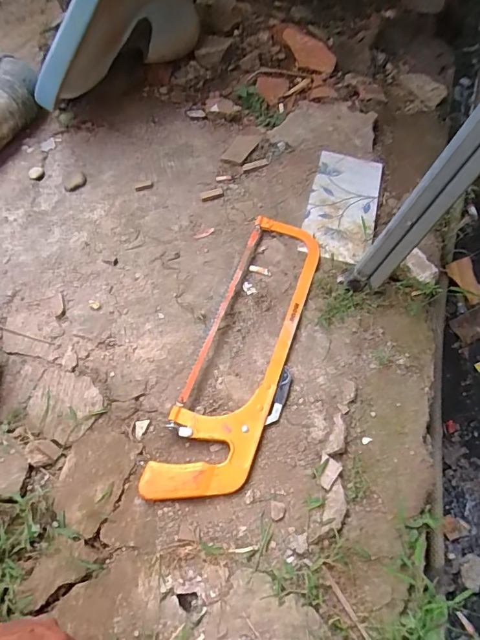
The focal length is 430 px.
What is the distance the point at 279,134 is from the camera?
827 mm

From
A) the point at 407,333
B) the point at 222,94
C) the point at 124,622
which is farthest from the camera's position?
the point at 222,94

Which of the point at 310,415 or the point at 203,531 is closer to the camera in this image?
the point at 203,531

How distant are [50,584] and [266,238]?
21.09 inches

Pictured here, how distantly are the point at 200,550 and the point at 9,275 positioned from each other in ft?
1.702

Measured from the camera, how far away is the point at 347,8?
1.081 meters

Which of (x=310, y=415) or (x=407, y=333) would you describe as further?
(x=407, y=333)

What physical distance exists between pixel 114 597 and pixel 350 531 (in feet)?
0.865

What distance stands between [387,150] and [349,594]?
752 mm

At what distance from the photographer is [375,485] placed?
1.673 feet

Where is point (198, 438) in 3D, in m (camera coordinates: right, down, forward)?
(-0.052, 0.148, 0.538)

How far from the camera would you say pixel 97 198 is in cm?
78.4

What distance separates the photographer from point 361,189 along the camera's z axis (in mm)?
760

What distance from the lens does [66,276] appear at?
0.690m

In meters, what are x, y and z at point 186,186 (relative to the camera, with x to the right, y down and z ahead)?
(-0.098, -0.244, 0.789)

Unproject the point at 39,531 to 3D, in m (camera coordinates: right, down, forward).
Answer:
(-0.237, 0.250, 0.509)

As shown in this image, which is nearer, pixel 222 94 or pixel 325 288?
pixel 325 288

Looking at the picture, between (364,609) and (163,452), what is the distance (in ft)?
0.911

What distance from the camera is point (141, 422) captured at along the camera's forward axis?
559mm

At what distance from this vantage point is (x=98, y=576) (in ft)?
1.532

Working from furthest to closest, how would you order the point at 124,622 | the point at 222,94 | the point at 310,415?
1. the point at 222,94
2. the point at 310,415
3. the point at 124,622

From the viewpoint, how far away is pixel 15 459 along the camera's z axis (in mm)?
551

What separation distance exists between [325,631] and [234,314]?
15.47 inches
